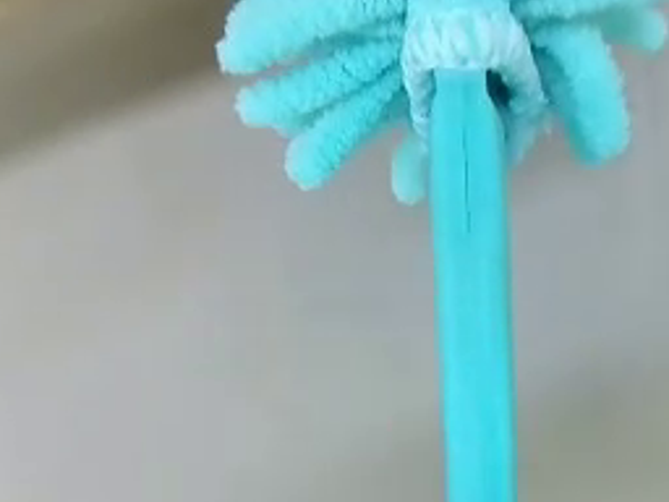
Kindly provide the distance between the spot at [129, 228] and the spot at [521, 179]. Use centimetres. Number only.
15.2
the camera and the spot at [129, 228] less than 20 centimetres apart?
No
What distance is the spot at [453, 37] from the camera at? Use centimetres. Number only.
12.1
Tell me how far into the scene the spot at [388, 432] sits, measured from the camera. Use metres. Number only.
0.339
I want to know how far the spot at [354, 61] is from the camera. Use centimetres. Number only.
13.4
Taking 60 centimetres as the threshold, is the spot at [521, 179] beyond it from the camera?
No
